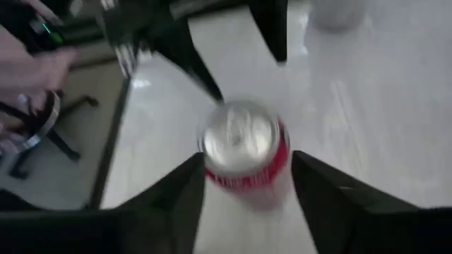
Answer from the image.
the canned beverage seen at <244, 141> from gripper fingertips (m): 0.038
